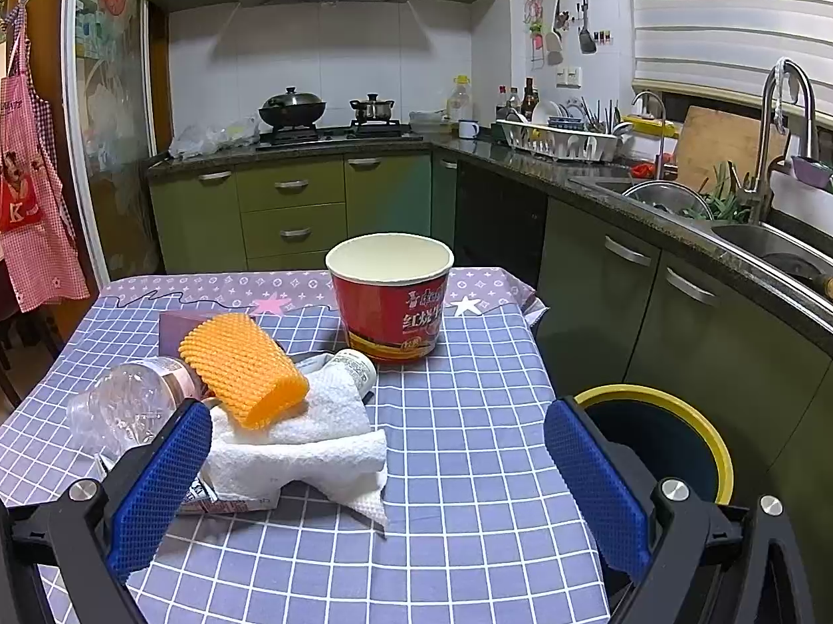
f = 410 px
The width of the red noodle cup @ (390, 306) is 10.9 cm.
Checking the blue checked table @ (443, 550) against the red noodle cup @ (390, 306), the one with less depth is the blue checked table.
